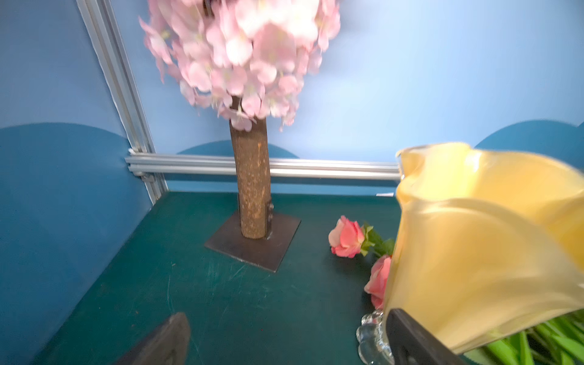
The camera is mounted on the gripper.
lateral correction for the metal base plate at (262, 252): Left
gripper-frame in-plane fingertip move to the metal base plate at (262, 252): Left 4.4 cm / down 15.0 cm
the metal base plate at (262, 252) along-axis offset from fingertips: 20.4 cm
